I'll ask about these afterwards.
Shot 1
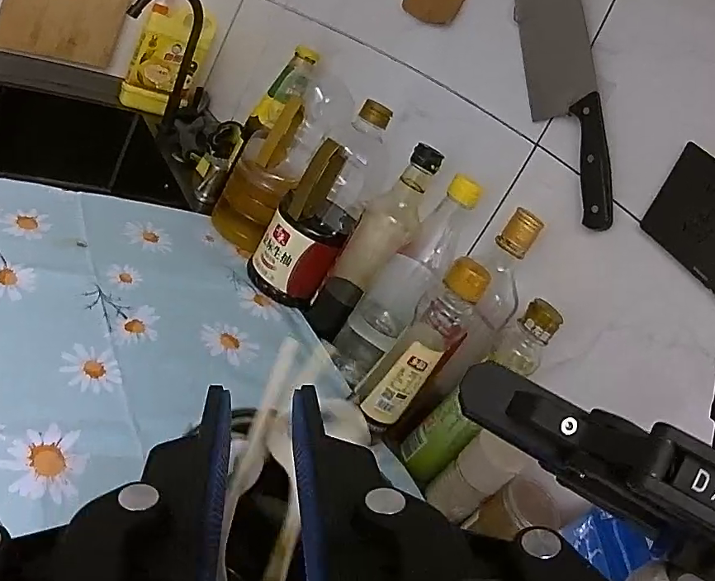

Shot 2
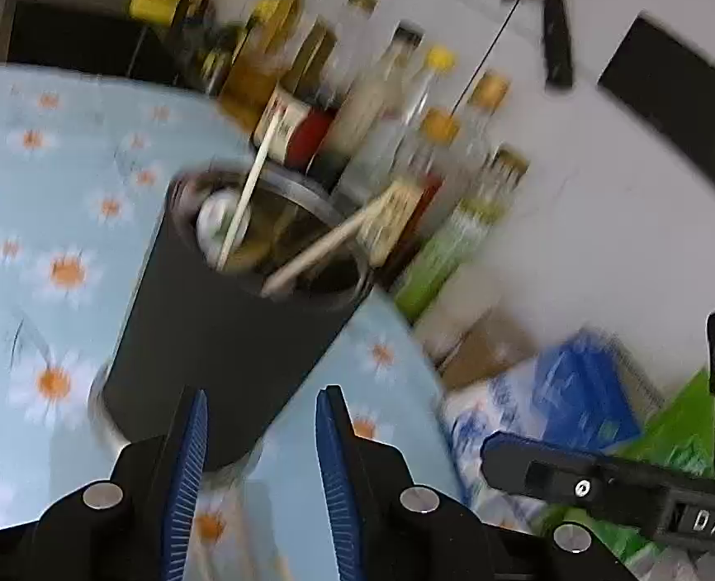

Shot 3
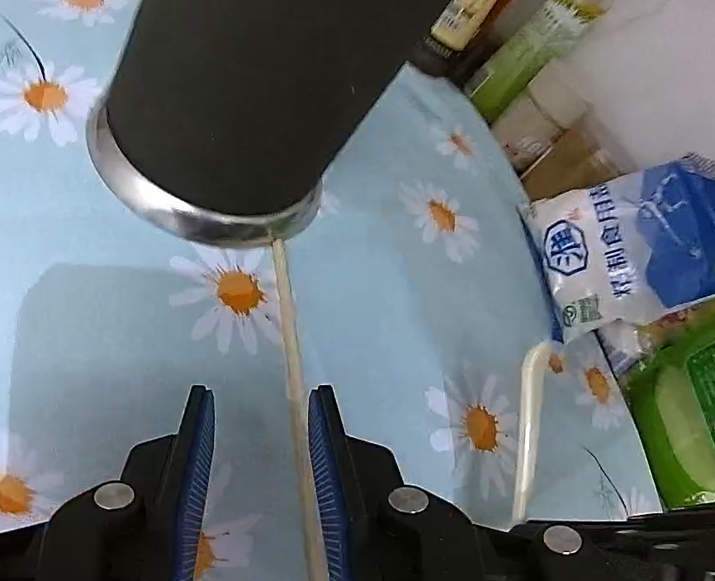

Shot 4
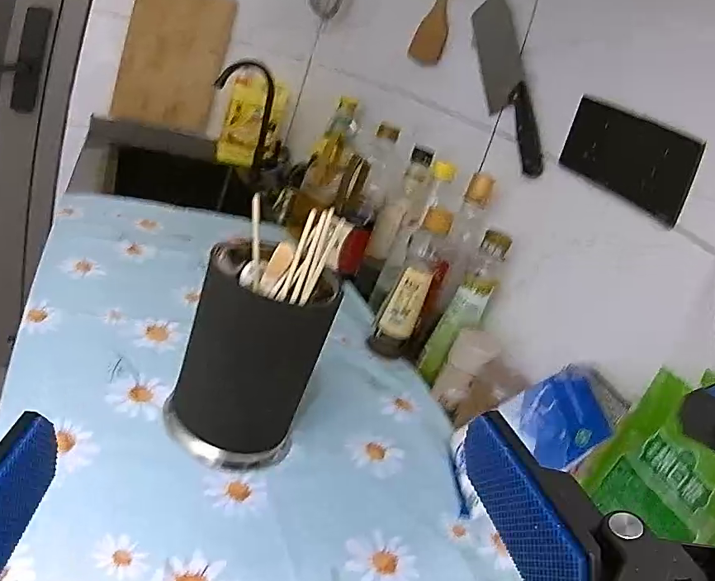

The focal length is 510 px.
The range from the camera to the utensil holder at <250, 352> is 0.36 meters.
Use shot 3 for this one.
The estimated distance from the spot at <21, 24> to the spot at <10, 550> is 0.27 meters.
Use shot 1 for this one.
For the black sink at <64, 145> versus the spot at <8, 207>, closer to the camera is the spot at <8, 207>.
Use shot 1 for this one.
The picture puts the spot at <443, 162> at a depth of 0.56 meters.
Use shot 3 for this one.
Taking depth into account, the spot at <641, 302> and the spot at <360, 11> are 0.29 meters apart.
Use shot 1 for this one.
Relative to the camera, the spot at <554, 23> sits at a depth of 0.44 meters.
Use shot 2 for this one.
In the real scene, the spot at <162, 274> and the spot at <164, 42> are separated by 0.84 meters, point to point.
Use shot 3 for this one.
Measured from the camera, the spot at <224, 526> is 0.15 meters away.
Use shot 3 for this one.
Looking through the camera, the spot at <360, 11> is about 0.14 meters away.
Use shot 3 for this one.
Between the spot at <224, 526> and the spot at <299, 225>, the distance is 0.14 meters.
